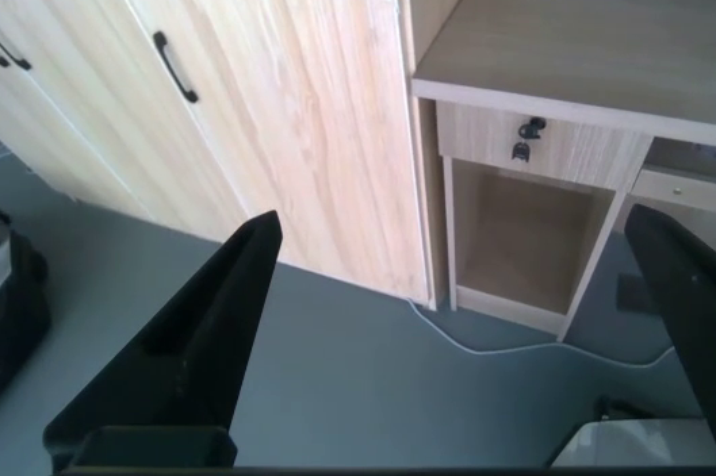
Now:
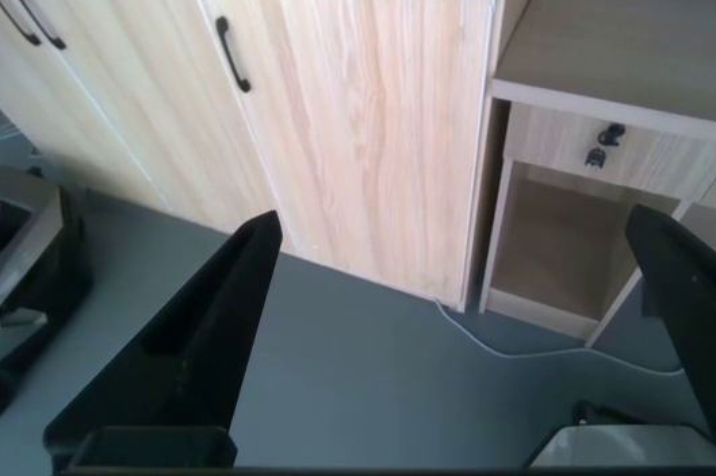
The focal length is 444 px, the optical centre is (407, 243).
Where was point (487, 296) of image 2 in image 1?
[456, 294]
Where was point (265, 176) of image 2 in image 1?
[228, 183]
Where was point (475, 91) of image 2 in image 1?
[398, 91]
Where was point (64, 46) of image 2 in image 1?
[29, 67]
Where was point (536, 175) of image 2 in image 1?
[507, 171]
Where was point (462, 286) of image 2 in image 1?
[427, 283]
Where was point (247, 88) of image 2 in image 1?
[194, 99]
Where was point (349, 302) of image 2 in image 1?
[325, 303]
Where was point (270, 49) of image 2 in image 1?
[208, 61]
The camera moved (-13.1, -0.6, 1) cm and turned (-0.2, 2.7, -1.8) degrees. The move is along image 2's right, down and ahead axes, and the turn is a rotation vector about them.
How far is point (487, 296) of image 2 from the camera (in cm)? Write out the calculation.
In image 1: (456, 294)
Lens distortion: small
With the camera's turn undone = (456, 294) rotated by (0.2, -2.7, 1.8) degrees = (433, 293)
Disparity in x = 433 - 487 = -54 px
Pixels from centre = 433 - 407 = 26 px
Depth = (focal length * move right - pixels from centre * move ahead) / disparity = (444 * (-13.1) - 26 * 1) / (-54) = (-5816.4 - 26) / (-54) = -5842.4 / (-54) = 108.2 cm
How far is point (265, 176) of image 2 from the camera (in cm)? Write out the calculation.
In image 1: (228, 183)
Lens distortion: small
With the camera's turn undone = (228, 183) rotated by (0.2, -2.7, 1.8) degrees = (205, 174)
Disparity in x = 205 - 265 = -60 px
Pixels from centre = 205 - 407 = -202 px
Depth = (focal length * move right - pixels from centre * move ahead) / disparity = (444 * (-13.1) - (-202) * 1) / (-60) = (-5816.4 - (-202)) / (-60) = -5614.4 / (-60) = 93.6 cm
